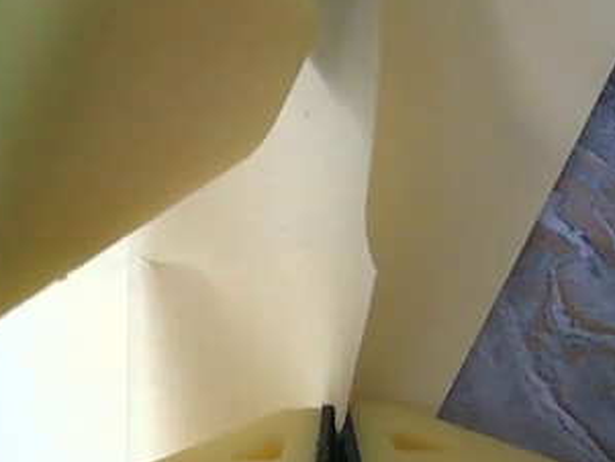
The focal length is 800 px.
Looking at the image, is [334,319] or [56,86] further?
[334,319]

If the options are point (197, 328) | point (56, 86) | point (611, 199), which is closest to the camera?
point (56, 86)

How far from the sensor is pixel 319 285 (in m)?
0.094

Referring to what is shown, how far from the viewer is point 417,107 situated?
0.277 feet

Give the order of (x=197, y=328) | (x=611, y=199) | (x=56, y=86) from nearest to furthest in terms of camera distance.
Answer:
1. (x=56, y=86)
2. (x=611, y=199)
3. (x=197, y=328)

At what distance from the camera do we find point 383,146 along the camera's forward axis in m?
0.087

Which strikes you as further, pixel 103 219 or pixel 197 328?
pixel 197 328

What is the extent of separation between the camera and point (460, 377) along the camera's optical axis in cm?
9.0

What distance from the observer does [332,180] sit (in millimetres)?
90

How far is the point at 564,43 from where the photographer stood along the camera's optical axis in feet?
0.254

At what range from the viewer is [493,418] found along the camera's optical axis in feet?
0.294

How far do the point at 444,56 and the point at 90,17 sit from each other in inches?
1.90

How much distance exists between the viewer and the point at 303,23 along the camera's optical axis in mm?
69

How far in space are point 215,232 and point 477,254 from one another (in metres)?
0.032

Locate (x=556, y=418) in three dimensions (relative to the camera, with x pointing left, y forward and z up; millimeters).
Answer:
(-27, 87, -20)

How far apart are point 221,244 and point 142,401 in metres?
0.027

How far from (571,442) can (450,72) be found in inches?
1.62

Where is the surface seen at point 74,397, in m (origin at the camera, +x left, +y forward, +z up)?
(0.033, 0.116, -0.023)

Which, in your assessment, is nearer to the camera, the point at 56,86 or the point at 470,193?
the point at 56,86

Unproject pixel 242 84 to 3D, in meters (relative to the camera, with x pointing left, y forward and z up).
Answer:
(0.005, 0.065, 0.012)

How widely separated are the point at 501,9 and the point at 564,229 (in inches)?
0.93

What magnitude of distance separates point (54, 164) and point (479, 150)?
49 mm

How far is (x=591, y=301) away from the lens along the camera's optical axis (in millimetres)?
82
